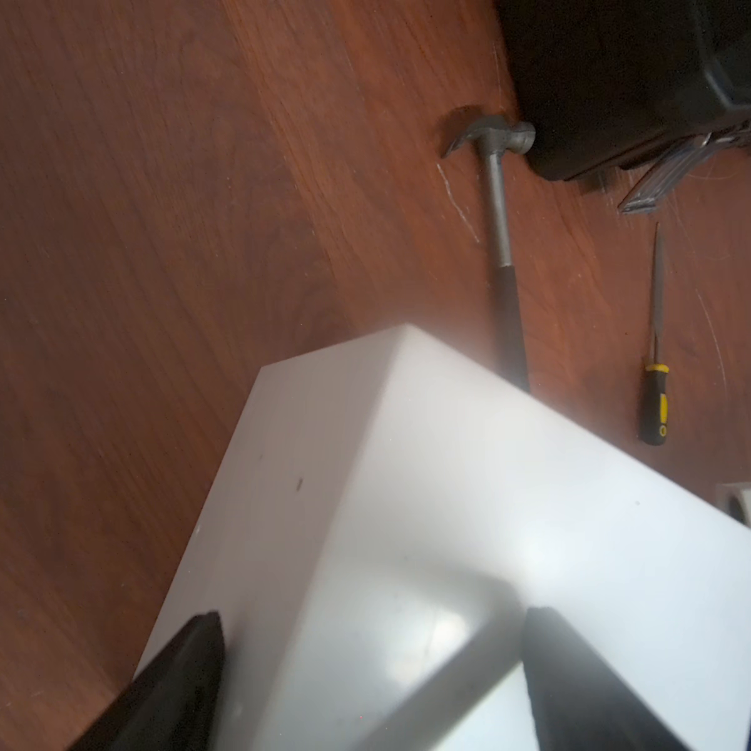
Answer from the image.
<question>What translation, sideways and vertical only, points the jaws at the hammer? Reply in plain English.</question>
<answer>Slide 7.5 cm to the right and 9.6 cm up.</answer>
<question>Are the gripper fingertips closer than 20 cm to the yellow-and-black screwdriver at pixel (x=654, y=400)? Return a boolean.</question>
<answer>false</answer>
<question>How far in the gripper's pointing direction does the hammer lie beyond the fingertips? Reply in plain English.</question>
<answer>Around 23.1 cm to go.</answer>
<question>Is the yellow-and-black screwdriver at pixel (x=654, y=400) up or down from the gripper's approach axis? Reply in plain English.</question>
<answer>For pointing at the yellow-and-black screwdriver at pixel (x=654, y=400), the required vertical shift in the end effector's frame is down.</answer>
